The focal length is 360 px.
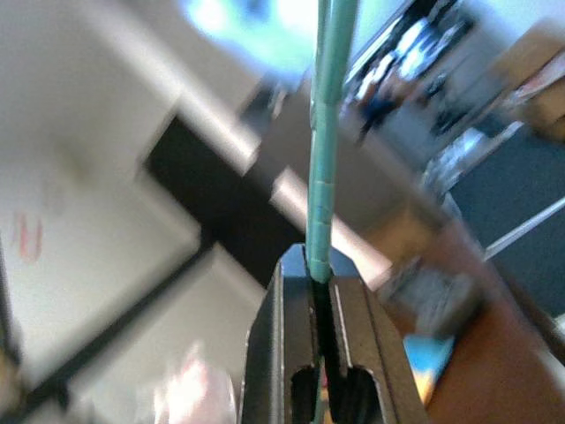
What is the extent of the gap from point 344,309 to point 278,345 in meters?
0.017

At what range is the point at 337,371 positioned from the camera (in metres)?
0.069

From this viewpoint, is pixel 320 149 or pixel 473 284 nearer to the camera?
pixel 320 149

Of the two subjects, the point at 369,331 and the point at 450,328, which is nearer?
the point at 369,331

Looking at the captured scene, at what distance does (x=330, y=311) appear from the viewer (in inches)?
3.06

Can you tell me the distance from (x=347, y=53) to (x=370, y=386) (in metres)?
0.065

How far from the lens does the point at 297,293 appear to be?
0.078 m

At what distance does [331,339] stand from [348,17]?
66 millimetres

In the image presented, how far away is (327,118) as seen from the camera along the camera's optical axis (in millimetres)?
77

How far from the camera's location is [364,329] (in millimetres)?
72

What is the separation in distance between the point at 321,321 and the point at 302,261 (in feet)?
0.049

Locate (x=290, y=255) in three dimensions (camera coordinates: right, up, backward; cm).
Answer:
(0.2, -1.2, -9.1)

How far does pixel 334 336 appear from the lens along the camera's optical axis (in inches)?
2.89

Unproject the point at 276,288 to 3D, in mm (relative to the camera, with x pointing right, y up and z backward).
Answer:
(-1, -19, -82)

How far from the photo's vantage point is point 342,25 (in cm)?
7.0

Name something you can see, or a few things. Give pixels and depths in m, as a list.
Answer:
- teal bar [326, 132]: 0.078 m

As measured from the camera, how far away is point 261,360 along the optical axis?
0.223ft
